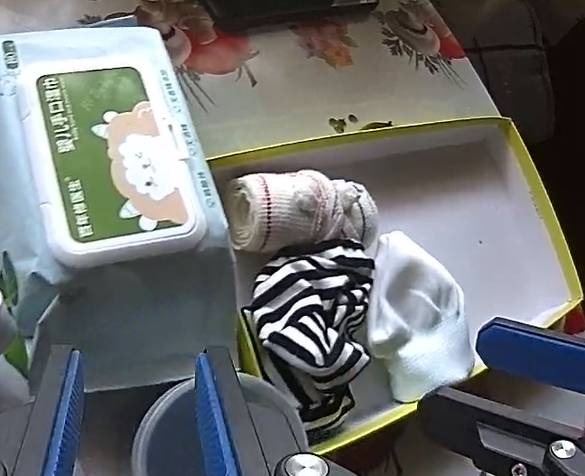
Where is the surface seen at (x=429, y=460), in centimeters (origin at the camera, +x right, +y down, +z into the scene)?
(9.1, 13.3, 31.7)

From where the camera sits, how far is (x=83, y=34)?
0.238 meters

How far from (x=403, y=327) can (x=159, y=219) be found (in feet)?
0.493

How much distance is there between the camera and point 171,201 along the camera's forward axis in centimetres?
21.8

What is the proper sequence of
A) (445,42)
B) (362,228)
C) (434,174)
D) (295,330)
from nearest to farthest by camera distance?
(295,330), (362,228), (434,174), (445,42)

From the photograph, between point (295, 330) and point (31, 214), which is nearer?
point (31, 214)

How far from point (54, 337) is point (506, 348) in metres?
0.175

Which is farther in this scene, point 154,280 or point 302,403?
point 302,403

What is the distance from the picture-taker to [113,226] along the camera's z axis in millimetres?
202

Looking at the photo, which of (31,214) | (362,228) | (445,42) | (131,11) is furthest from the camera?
(445,42)

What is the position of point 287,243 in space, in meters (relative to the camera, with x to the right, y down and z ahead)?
(-0.002, 0.003, 0.281)

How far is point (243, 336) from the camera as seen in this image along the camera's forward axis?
251mm

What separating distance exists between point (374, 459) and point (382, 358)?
0.060m

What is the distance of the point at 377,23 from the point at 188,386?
1.161 ft

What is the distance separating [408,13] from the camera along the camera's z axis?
0.473 metres

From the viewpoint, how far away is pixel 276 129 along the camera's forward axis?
346mm

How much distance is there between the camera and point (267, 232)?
0.892ft

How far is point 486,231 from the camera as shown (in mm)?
402

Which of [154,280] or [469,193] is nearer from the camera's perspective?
[154,280]

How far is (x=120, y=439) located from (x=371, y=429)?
0.122 m

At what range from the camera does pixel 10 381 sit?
223mm

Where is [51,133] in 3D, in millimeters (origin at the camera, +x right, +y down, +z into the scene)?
(-96, -43, 206)

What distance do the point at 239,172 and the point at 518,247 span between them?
0.809 ft
